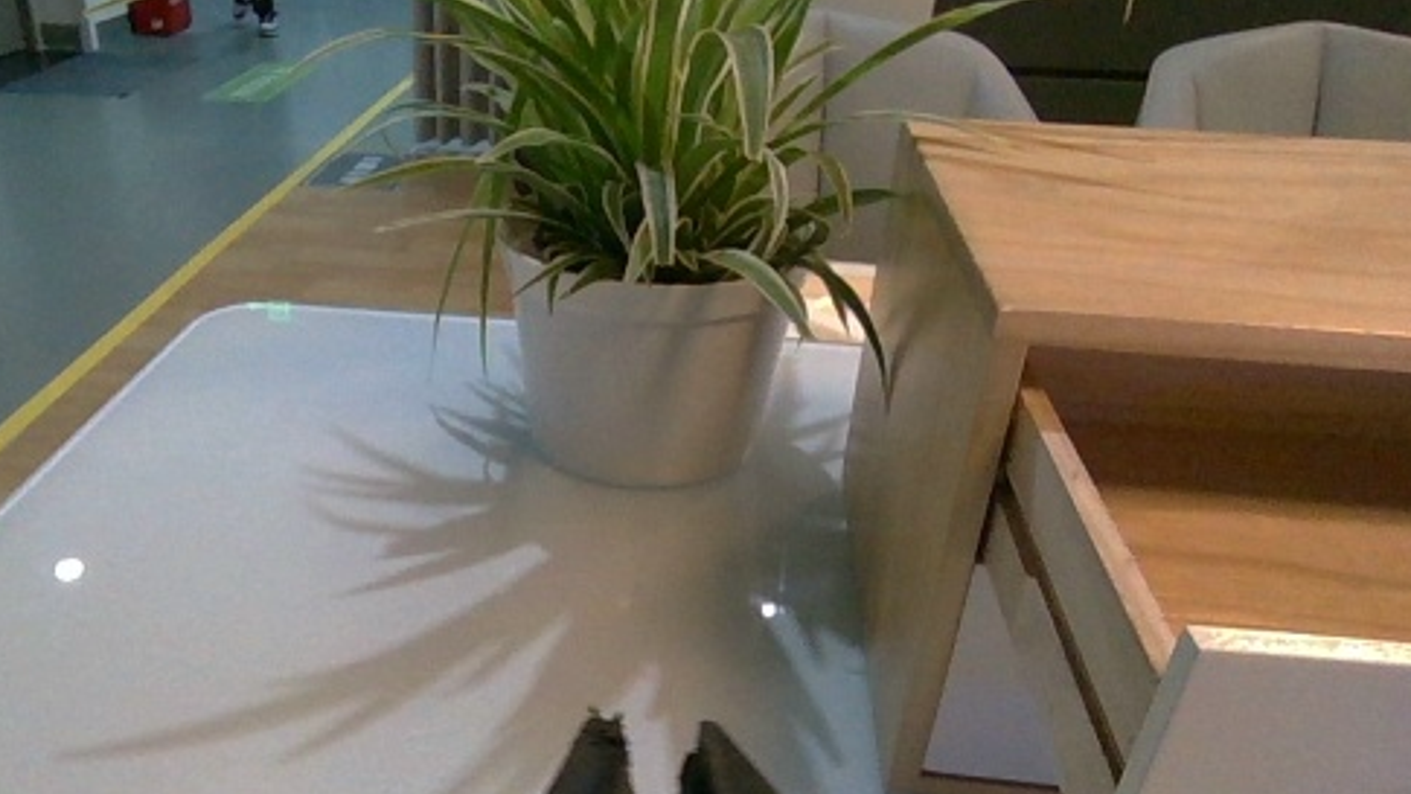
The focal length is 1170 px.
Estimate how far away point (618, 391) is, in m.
0.635
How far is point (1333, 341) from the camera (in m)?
0.342
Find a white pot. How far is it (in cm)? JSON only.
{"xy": [647, 379], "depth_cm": 62.6}
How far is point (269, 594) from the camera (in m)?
0.586
